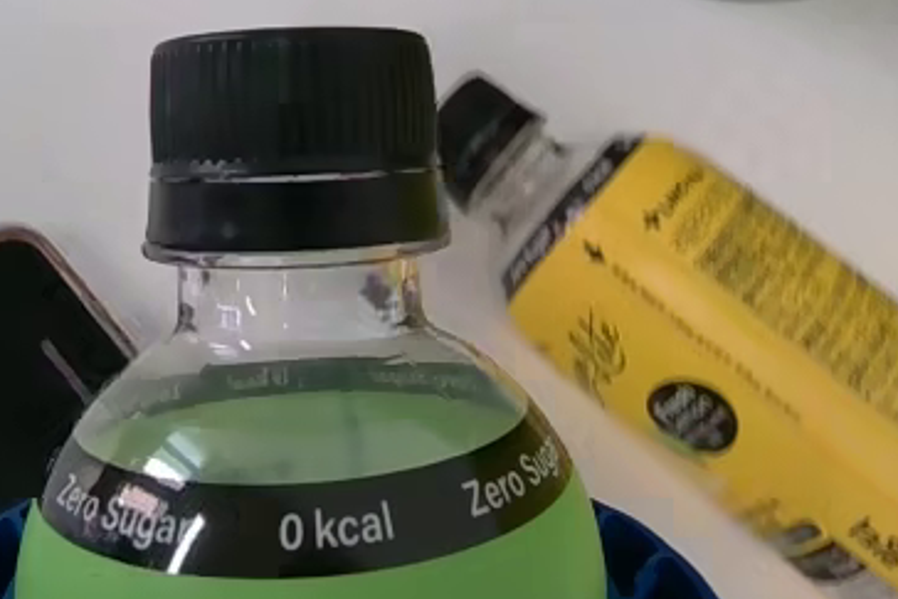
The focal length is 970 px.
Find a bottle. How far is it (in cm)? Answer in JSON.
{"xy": [798, 393], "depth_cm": 20.1}
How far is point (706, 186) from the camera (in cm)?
21.8
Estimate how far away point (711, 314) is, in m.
0.206
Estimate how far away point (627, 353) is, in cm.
21.5
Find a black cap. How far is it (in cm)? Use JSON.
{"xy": [472, 124], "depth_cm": 24.0}
